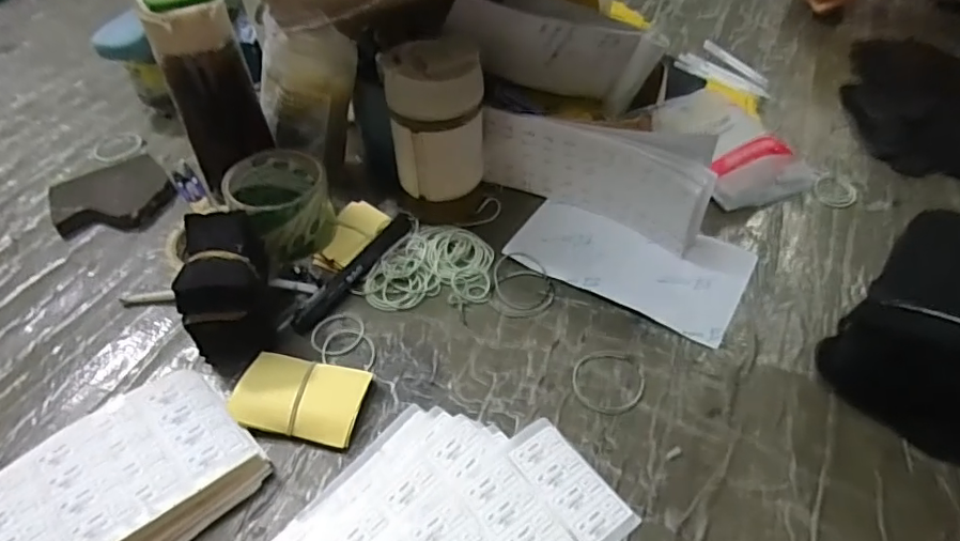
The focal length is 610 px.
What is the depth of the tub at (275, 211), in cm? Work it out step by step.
Endpoints: (225, 204), (332, 204)
Physical size ≈ 9.6 cm
Apparent size = 332 - 225 = 107 px
Depth = focal length * physical size / apparent size = 610 * 9.6 / 107 = 54.7 cm
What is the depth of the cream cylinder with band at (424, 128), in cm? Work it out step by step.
Endpoints: (425, 40), (453, 200)
Physical size ≈ 14.3 cm
Apparent size = sqrt((453 - 425)^2 + (200 - 40)^2) = 162 px
Depth = focal length * physical size / apparent size = 610 * 14.3 / 162 = 53.8 cm
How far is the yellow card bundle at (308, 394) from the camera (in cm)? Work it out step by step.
Endpoints: (236, 384), (359, 412)
Physical size ≈ 9.4 cm
Apparent size = sqrt((359 - 236)^2 + (412 - 384)^2) = 126 px
Depth = focal length * physical size / apparent size = 610 * 9.4 / 126 = 45.5 cm
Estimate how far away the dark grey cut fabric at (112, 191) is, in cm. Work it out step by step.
Endpoints: (53, 223), (170, 181)
Physical size ≈ 12.5 cm
Apparent size = sqrt((170 - 53)^2 + (223 - 181)^2) = 124 px
Depth = focal length * physical size / apparent size = 610 * 12.5 / 124 = 61.5 cm
